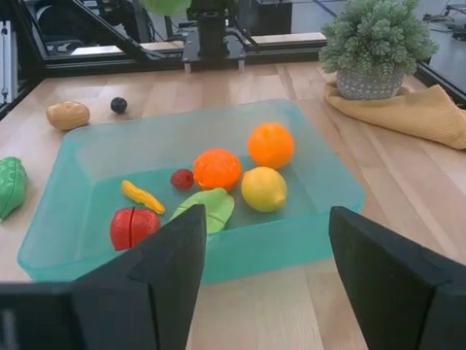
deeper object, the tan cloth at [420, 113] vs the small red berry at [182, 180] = the tan cloth
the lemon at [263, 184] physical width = 44 mm
